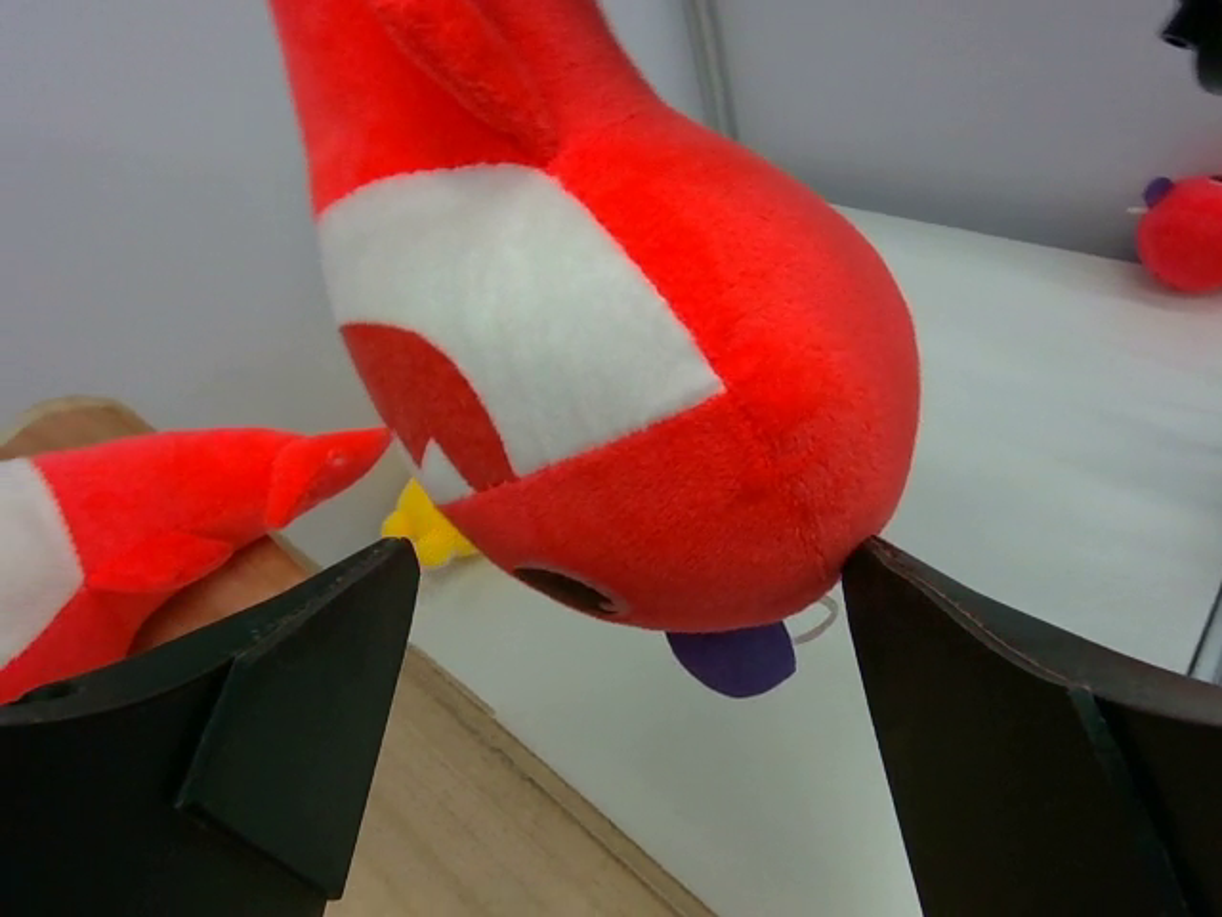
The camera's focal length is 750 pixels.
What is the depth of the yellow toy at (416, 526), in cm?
82.9
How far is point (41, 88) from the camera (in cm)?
48.9
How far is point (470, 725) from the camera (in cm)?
24.6
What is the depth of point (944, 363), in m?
0.804
